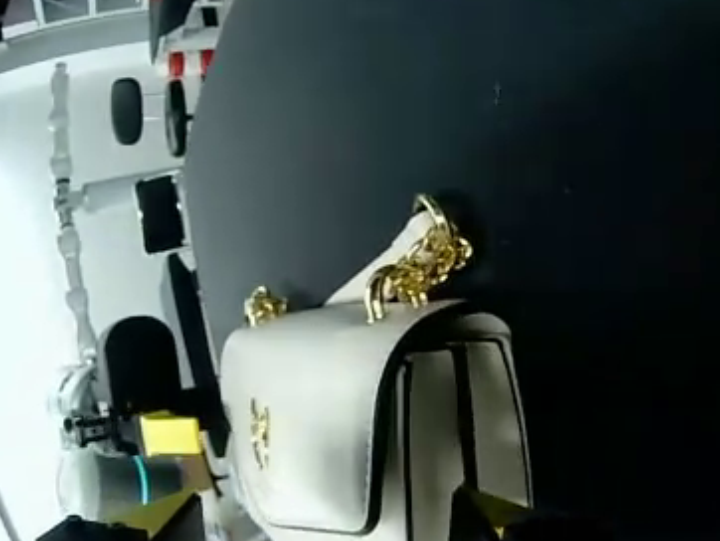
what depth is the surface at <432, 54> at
approx. 133 mm

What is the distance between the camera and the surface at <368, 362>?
approx. 104 mm

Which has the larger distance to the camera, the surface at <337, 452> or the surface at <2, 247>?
the surface at <2, 247>

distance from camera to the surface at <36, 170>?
approx. 2364 mm

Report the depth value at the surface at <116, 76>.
approx. 2739 mm

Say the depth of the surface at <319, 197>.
approx. 227 mm

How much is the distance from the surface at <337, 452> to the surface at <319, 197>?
approx. 149 mm

